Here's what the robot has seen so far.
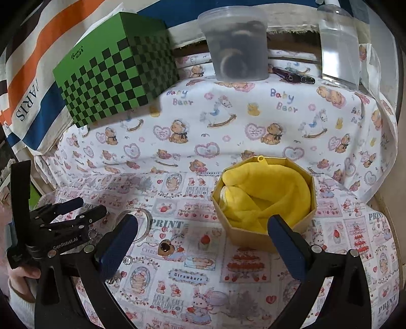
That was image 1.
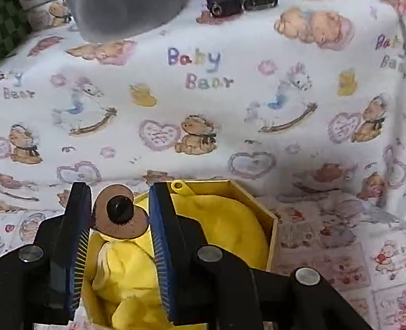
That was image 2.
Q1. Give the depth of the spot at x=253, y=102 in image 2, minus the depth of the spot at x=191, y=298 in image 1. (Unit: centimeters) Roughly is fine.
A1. 7 centimetres

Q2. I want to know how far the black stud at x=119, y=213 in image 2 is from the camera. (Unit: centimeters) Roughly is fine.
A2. 12 centimetres

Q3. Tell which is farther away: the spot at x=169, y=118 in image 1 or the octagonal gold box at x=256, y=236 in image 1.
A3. the spot at x=169, y=118 in image 1

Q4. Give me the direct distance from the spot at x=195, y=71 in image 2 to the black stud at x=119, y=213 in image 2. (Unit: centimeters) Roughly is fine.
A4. 10 centimetres

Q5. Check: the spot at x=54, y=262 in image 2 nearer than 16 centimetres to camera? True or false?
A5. true

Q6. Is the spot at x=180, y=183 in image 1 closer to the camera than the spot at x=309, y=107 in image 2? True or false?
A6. false

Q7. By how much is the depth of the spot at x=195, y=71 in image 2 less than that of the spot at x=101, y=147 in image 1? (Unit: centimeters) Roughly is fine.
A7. 8 centimetres

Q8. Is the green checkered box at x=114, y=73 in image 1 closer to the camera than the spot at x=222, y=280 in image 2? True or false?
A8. false

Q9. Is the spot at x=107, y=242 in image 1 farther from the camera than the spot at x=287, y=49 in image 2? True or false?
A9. false

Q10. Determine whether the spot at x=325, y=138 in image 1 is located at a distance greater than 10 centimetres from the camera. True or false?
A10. true

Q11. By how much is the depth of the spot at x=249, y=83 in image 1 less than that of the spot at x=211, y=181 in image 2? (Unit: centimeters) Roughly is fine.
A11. 6 centimetres

